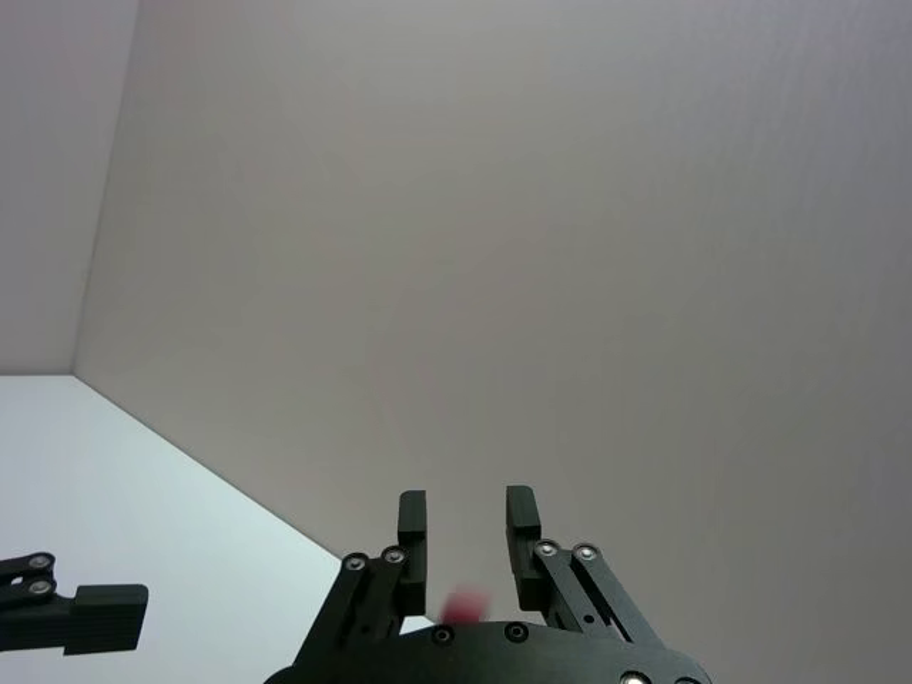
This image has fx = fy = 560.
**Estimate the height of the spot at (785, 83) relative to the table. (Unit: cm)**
About 42.2 centimetres.

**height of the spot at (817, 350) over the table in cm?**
About 27.9 centimetres.

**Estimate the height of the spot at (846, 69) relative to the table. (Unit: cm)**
About 43.2 centimetres.

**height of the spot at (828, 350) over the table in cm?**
About 28.0 centimetres.

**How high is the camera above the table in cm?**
About 28.3 centimetres.

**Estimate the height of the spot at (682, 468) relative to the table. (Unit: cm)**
About 18.7 centimetres.

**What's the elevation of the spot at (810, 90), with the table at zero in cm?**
About 41.9 centimetres.

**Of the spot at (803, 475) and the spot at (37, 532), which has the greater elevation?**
The spot at (803, 475).

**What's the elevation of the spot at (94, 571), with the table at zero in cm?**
About 0.0 centimetres.

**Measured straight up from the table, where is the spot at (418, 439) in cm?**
About 12.7 centimetres.

